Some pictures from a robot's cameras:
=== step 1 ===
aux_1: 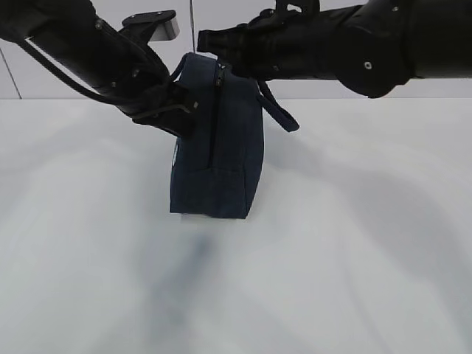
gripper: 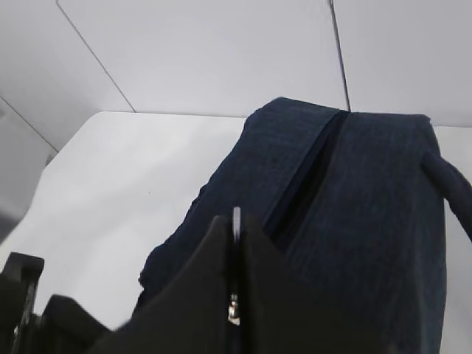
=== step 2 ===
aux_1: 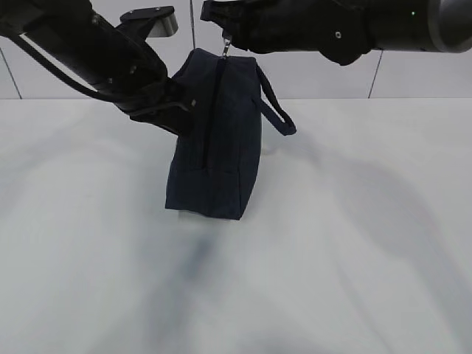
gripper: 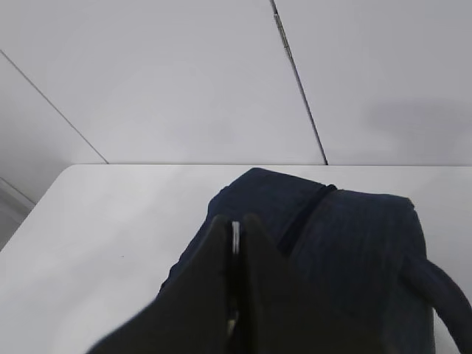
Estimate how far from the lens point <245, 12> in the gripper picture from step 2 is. 330mm.
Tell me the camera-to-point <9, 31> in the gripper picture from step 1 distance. 645mm.
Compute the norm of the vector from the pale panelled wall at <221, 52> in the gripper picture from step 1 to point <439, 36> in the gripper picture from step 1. 253mm.
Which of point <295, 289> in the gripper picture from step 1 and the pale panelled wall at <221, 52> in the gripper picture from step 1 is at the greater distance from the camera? The pale panelled wall at <221, 52> in the gripper picture from step 1.
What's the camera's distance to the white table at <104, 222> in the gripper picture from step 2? 561mm.
